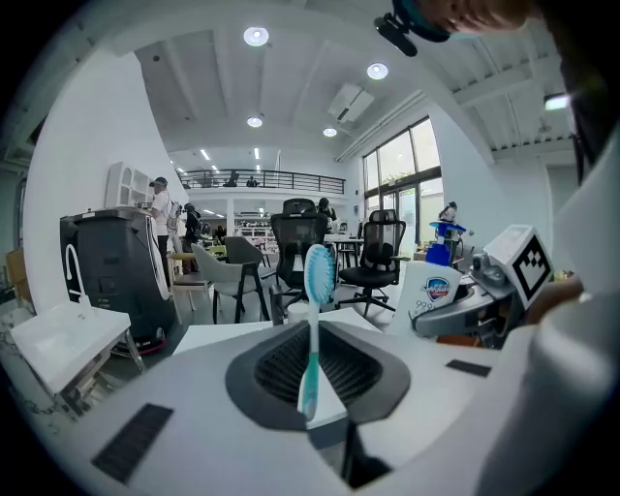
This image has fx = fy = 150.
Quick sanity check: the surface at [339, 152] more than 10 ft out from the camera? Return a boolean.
true

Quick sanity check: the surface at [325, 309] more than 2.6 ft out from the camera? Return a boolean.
true

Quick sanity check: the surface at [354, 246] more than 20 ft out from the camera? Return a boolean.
false

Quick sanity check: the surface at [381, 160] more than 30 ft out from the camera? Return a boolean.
false

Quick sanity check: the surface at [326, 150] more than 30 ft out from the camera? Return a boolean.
false

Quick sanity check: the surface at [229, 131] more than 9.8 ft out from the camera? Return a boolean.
true

